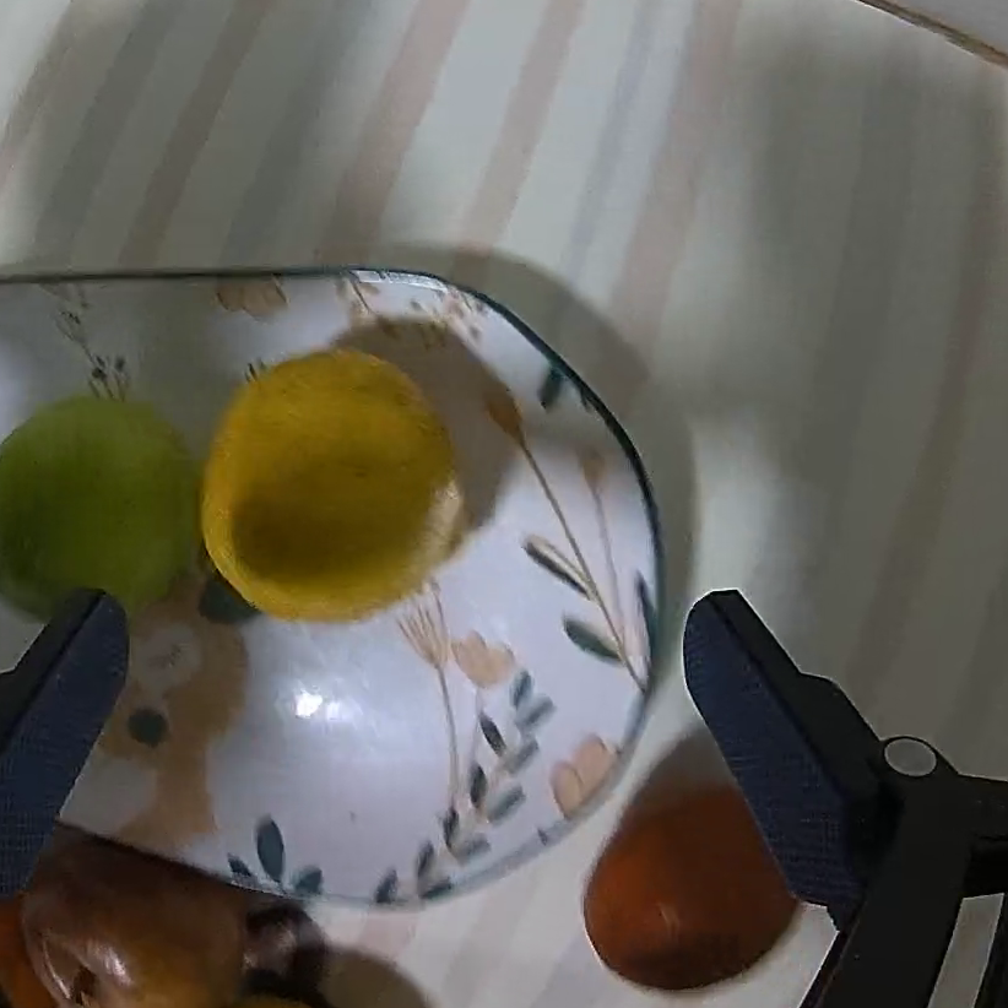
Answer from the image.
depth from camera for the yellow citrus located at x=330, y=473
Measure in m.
About 0.140 meters
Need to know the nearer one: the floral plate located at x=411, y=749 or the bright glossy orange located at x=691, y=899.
The bright glossy orange
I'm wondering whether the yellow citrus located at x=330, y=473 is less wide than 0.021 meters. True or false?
False
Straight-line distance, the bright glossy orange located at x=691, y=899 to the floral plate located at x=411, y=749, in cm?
About 8.1 centimeters
